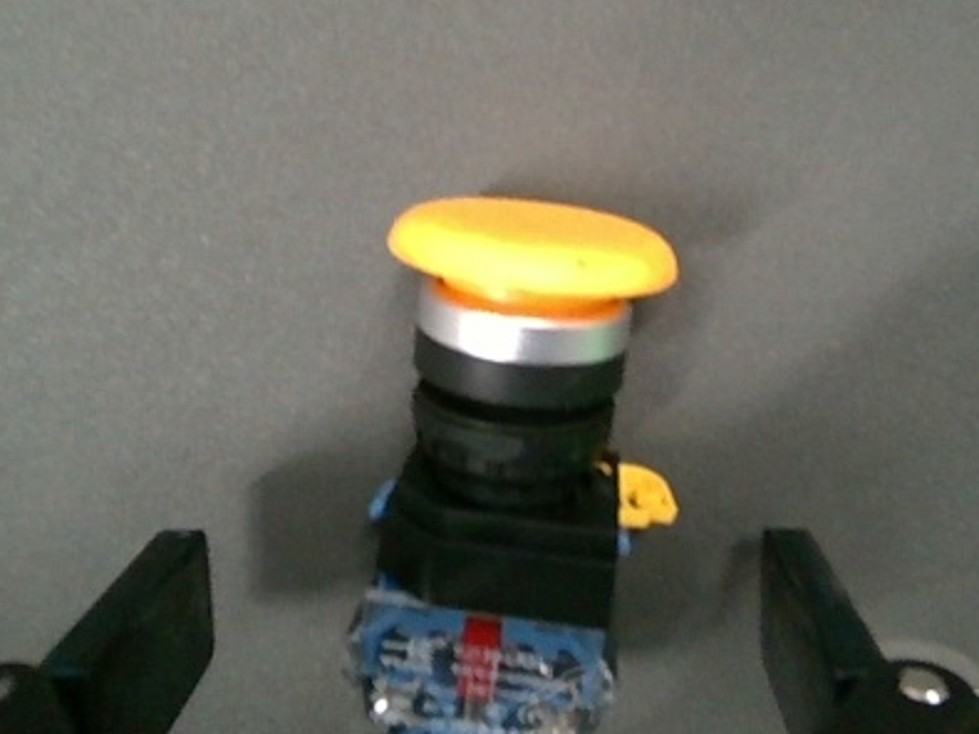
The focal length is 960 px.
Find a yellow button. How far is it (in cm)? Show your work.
Location: (519, 254)
Edge pixels: (389, 245), (674, 265)
Size in the image = √((674 - 389)² + (265 - 245)²) = 286 px
Physical size ≈ 3.9 cm
Depth = focal length · physical size / size in the image = 960 · 3.9 / 286 = 13.1 cm
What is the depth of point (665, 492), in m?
0.151
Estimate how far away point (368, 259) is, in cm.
15.4
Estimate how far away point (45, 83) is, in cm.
15.4
